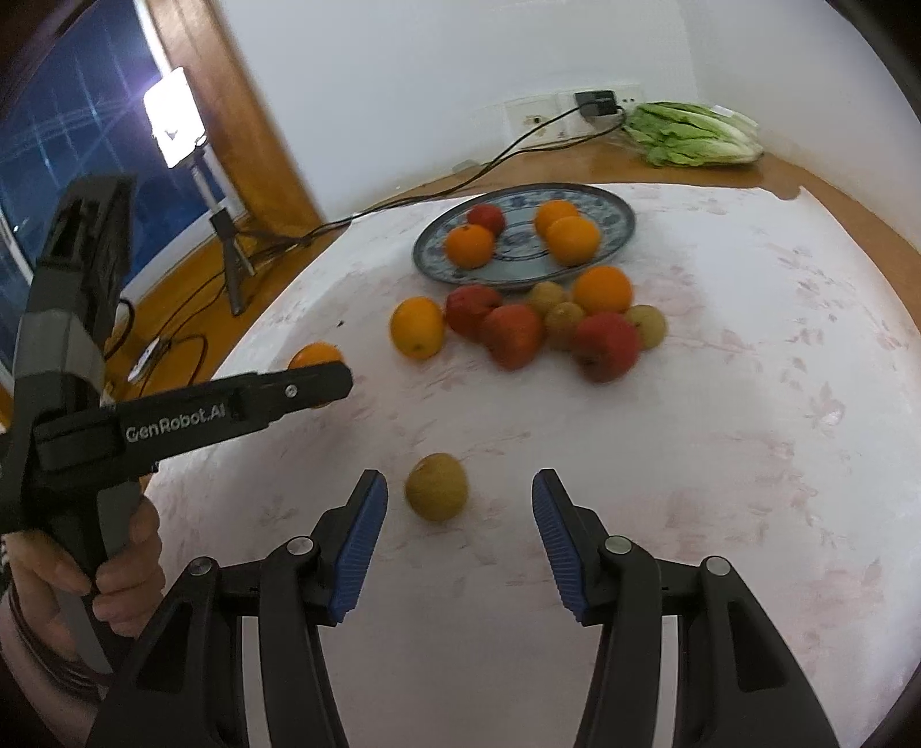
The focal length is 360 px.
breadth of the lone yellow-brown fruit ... 26 millimetres
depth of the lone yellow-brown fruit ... 130 millimetres
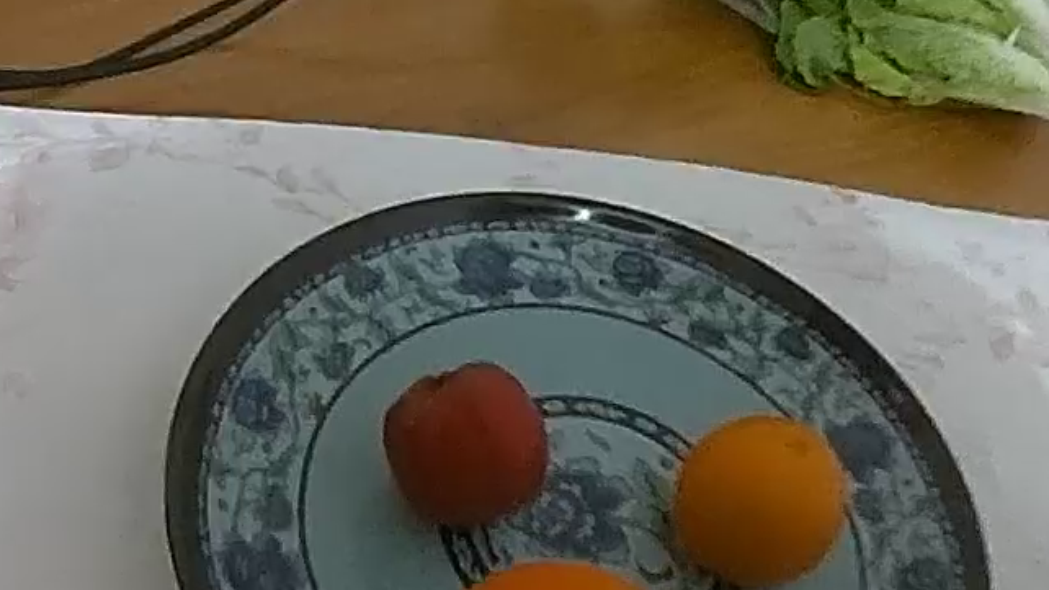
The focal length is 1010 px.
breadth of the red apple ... 31 millimetres
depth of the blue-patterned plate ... 256 millimetres
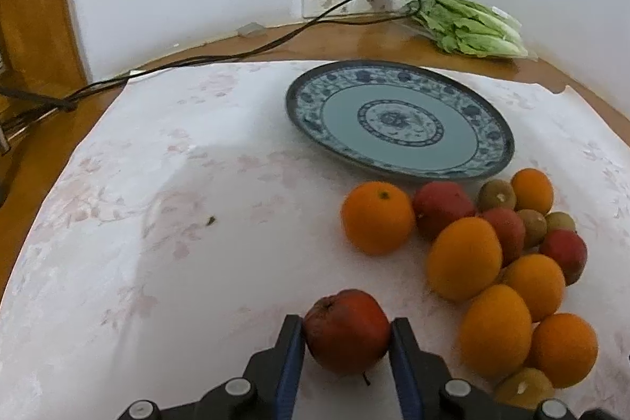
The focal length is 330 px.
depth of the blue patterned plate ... 247 millimetres
